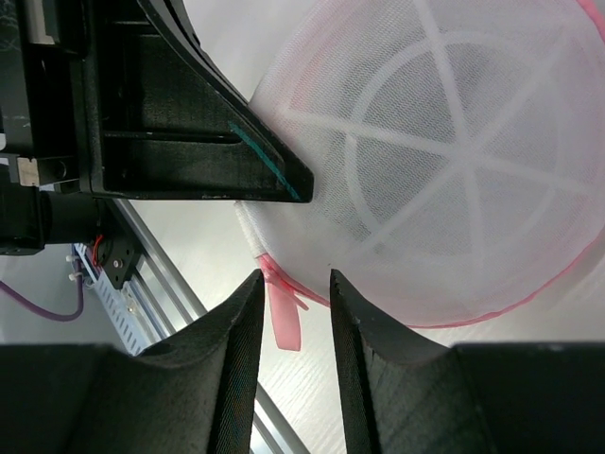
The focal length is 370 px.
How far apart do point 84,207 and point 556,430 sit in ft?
1.602

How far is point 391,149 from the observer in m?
0.141

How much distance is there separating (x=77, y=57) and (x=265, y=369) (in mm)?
256

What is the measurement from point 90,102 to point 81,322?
0.473 m

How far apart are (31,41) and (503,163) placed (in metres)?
0.168

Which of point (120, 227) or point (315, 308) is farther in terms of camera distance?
point (120, 227)

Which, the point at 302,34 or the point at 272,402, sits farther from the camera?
the point at 272,402

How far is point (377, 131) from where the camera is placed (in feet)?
0.458

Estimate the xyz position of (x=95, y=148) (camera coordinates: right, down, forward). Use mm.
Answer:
(-73, -28, 131)

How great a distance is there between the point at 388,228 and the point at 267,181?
2.06 inches

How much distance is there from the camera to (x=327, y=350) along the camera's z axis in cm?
26.8

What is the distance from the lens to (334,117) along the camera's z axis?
0.141 meters

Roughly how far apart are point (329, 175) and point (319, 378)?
0.182m

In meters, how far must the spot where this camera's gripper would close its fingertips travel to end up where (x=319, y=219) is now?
0.026

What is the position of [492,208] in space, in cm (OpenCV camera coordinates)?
(7.6, -0.8, 14.6)

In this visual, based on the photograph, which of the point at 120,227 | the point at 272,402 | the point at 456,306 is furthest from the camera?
the point at 120,227

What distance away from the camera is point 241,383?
91 mm

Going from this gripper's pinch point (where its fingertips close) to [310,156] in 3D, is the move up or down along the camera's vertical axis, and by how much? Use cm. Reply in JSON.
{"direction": "up", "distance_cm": 4.9}

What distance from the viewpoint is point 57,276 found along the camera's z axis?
21.77 inches

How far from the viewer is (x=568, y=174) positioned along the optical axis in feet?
0.464

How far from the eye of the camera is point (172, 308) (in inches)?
15.04

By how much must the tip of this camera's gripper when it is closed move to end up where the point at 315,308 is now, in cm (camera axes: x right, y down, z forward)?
(1.3, 3.9, 12.5)

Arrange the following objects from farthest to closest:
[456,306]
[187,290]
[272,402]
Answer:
[187,290] → [272,402] → [456,306]

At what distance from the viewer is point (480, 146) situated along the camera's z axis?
0.138m

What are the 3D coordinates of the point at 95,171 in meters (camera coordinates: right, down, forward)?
(-0.075, -0.021, 0.134)

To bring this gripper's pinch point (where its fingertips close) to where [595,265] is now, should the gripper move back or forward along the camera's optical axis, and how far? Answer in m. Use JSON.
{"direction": "forward", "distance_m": 0.025}

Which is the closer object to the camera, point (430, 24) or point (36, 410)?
point (36, 410)
